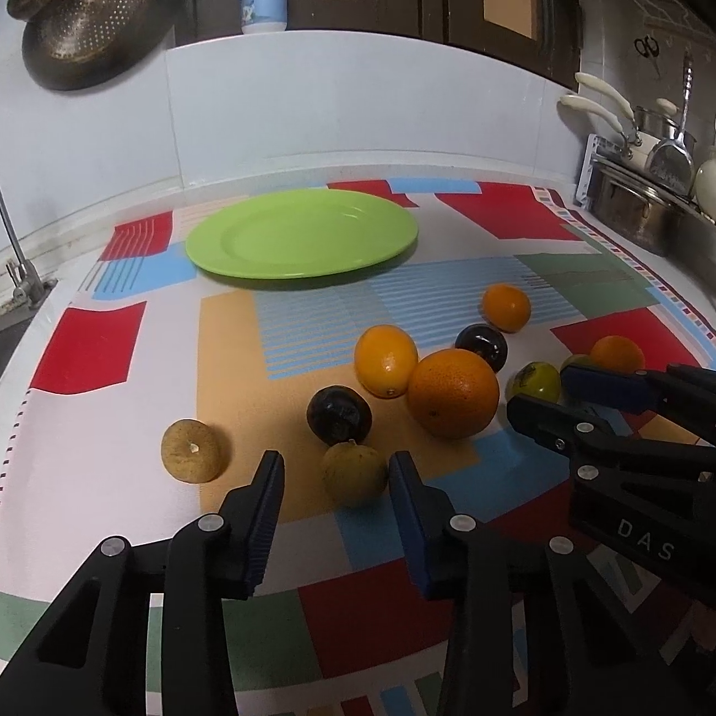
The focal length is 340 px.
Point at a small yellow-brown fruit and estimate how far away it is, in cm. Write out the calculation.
Pixel: (354, 479)
Edges: (349, 441), (360, 506)
Size in pixels = √((360 − 349)² + (506 − 441)²) = 66 px
Real size ≈ 2.5 cm
Distance = focal length × real size ÷ size in pixels = 340 × 2.5 ÷ 66 = 12.9 cm
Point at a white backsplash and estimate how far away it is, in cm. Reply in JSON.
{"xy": [340, 98], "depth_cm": 33.3}
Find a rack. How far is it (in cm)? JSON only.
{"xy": [584, 173], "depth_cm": 43.5}
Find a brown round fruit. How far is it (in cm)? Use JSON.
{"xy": [191, 451], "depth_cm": 12.6}
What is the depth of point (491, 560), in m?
0.06
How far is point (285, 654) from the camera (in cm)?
8.9
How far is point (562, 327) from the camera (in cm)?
21.3
